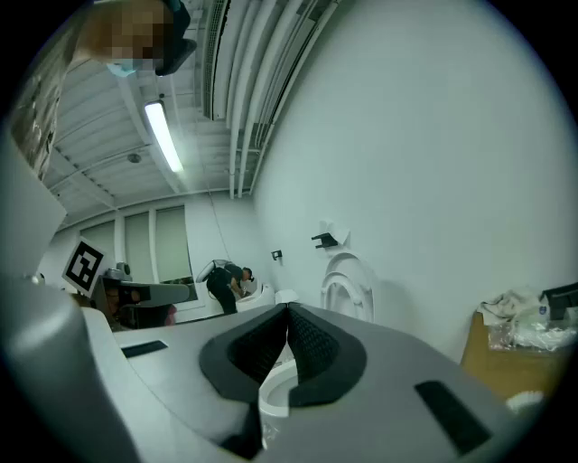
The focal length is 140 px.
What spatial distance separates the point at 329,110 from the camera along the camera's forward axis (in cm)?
73.6

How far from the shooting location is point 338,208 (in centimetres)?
86.2

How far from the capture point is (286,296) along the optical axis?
1240mm

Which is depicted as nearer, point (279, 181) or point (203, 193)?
point (279, 181)

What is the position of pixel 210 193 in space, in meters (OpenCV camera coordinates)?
(-1.862, -0.953, 2.911)

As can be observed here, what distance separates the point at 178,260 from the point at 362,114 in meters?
3.565

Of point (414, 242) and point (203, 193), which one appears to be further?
point (203, 193)

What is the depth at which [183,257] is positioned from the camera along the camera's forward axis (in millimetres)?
2469

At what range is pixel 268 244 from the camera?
249.5 cm

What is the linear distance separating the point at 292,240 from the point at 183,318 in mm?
2881

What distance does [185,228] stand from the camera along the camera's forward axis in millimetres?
2575

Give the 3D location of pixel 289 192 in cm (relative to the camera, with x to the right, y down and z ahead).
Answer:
(0.2, -45.1, 146.2)

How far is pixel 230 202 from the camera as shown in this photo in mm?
3020

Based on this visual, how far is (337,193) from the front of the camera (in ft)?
2.785

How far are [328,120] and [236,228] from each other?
105.88 inches

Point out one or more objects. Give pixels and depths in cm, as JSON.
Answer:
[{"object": "seat", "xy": [349, 288], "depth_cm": 53.4}]

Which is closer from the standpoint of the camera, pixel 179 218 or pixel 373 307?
pixel 373 307

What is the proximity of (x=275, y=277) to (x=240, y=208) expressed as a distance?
5.746 ft
